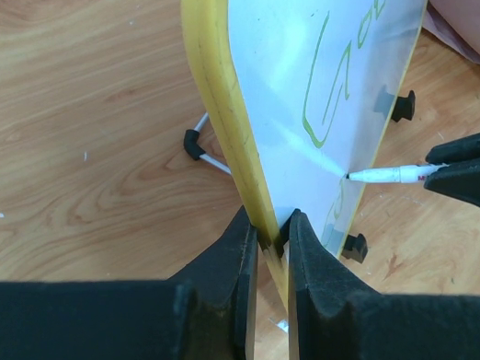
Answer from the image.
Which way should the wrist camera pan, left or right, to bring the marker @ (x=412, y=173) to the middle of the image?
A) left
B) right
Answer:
B)
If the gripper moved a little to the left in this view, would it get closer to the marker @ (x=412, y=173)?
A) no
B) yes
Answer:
A)
